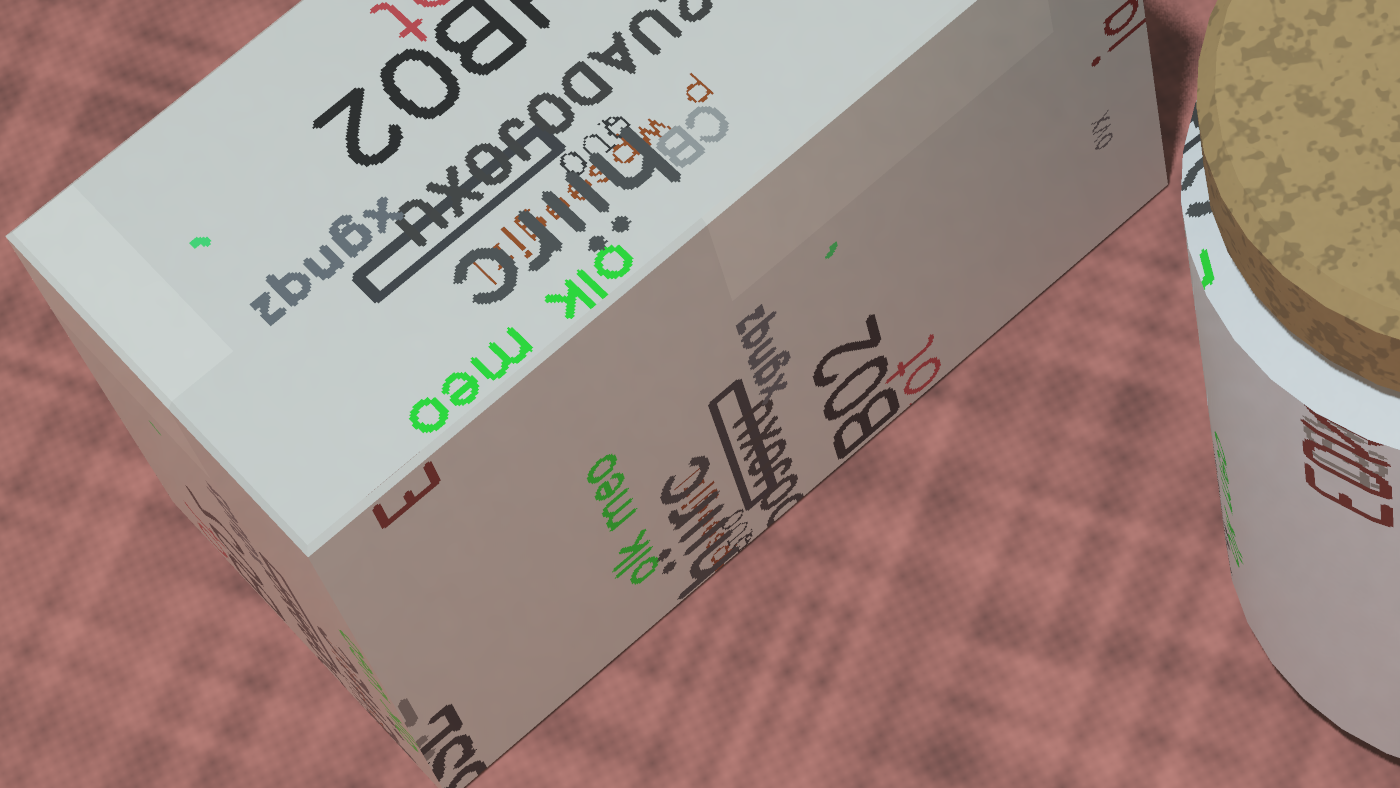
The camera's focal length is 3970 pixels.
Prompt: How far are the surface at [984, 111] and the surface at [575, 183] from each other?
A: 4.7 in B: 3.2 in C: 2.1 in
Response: C: 2.1 in

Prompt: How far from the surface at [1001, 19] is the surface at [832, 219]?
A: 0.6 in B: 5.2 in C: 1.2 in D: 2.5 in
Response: C: 1.2 in

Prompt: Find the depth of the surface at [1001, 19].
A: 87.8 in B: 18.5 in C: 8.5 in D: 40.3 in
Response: B: 18.5 in

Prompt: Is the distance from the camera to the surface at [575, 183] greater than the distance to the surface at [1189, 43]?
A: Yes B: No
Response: B: No

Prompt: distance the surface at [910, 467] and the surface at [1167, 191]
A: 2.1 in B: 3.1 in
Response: A: 2.1 in

